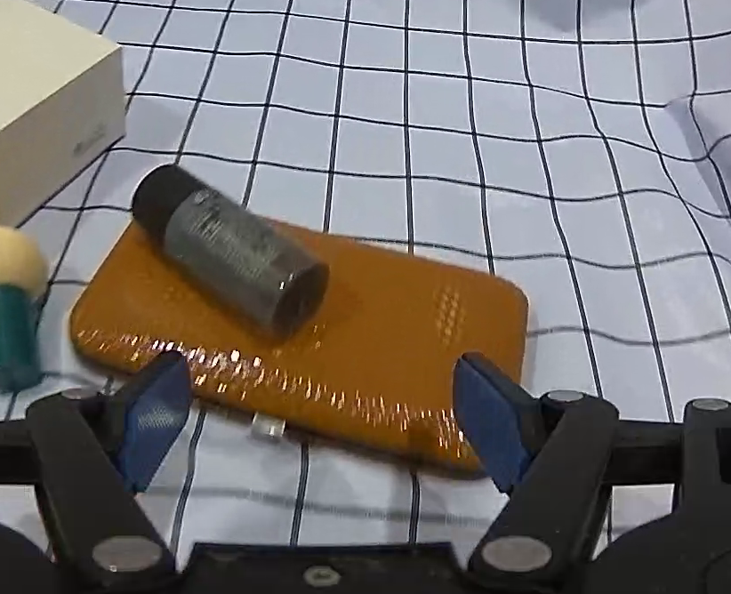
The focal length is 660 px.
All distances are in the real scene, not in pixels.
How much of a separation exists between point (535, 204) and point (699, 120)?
11.9cm

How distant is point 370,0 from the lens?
37.1 cm

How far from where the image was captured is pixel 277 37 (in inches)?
13.71

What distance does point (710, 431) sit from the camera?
8.0cm

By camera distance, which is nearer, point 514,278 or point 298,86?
point 514,278

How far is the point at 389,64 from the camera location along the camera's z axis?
1.144 ft

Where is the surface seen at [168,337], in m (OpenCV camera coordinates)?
(-0.064, 0.014, 0.211)

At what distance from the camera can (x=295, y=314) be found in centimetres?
20.7

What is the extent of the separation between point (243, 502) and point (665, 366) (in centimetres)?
17.1

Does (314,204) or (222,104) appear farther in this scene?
(222,104)

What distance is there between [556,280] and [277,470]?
140mm

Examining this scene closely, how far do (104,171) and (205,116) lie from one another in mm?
59

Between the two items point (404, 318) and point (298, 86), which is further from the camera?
point (298, 86)

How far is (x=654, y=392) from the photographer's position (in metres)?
0.243

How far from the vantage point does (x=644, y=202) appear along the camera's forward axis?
0.298 metres

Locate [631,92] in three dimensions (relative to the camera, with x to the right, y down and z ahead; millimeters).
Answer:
(158, -116, 354)

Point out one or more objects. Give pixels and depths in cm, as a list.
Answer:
- orange-brown case (399, 319): 22.5 cm
- grey glitter bottle (234, 255): 19.8 cm

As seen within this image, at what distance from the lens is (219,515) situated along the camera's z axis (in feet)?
0.611
